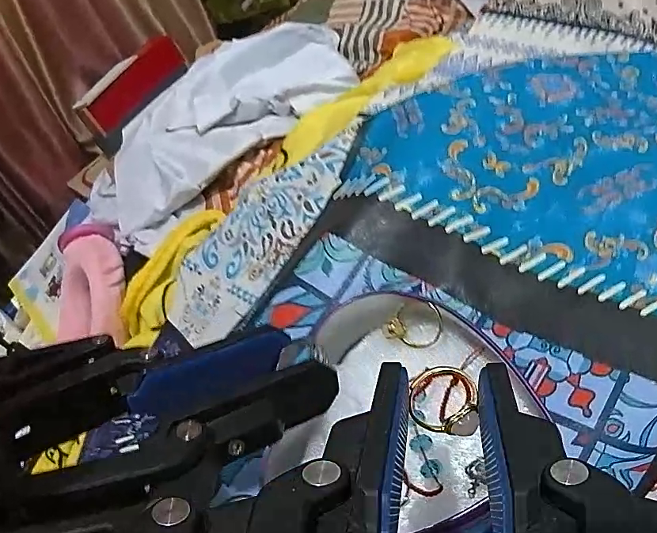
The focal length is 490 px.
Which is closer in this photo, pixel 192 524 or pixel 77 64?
pixel 192 524

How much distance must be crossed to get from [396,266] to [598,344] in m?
0.102

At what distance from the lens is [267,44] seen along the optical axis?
34.03 inches

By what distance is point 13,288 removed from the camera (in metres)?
0.828

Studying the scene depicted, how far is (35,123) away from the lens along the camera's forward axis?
1.387 metres

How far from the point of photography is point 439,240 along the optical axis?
0.233 metres

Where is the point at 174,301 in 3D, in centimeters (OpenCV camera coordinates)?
(-12.1, 2.7, 36.8)

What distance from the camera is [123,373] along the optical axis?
0.484 feet

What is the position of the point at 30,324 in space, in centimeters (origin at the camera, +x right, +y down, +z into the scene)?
(-53.6, 10.0, 74.7)

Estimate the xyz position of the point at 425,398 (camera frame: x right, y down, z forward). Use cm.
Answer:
(3.4, 4.8, 17.0)

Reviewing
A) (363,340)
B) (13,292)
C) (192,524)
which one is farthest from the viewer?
(13,292)

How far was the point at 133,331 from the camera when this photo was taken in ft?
1.861

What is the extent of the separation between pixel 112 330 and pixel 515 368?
522 mm

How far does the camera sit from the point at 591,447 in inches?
5.98

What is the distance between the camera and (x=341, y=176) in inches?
11.85

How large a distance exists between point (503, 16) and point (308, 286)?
16.51 inches

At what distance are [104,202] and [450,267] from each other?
27.76 inches

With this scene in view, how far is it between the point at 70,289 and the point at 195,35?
1.303m

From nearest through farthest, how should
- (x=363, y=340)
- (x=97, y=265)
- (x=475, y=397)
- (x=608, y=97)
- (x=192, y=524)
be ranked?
(x=192, y=524), (x=475, y=397), (x=363, y=340), (x=608, y=97), (x=97, y=265)

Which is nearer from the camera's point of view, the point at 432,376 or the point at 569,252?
the point at 432,376

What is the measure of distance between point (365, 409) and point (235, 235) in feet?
0.621

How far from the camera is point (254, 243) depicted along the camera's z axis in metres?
0.327

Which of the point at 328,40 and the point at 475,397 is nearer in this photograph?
the point at 475,397
